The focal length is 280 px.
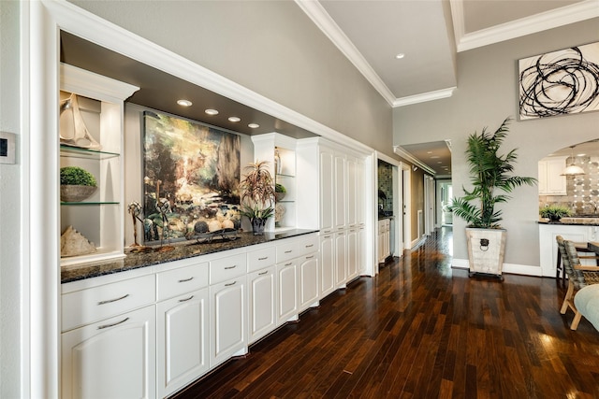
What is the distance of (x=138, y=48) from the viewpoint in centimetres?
159

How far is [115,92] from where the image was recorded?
1880mm

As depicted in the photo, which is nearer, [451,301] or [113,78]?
[113,78]

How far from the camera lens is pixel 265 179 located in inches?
121

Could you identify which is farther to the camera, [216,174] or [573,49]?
[573,49]

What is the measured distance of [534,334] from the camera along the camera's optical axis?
2721 mm

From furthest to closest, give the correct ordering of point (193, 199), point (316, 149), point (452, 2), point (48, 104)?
point (452, 2) > point (316, 149) > point (193, 199) > point (48, 104)

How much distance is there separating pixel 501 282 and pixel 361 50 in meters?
4.37

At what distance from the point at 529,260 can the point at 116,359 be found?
6.17 m

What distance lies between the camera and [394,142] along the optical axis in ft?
20.7

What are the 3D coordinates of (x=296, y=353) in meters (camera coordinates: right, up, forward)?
(-0.03, -1.36, 2.42)

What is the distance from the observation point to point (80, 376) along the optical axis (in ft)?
4.53

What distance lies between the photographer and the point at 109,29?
1.46 m

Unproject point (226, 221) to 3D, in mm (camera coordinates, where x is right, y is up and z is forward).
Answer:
(-760, -235, 2883)

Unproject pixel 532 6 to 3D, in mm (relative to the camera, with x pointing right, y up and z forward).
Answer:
(3779, 3148, 4469)

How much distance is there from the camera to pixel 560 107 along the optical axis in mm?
4672

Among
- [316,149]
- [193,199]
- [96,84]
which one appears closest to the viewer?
[96,84]

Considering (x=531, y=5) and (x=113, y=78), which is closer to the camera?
(x=113, y=78)

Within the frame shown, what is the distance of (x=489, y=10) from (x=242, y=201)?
517 centimetres

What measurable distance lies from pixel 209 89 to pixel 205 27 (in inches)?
17.7

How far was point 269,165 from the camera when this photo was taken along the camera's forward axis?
10.8ft

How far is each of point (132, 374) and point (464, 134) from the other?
6.26 meters

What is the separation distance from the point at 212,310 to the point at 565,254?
3.72 metres
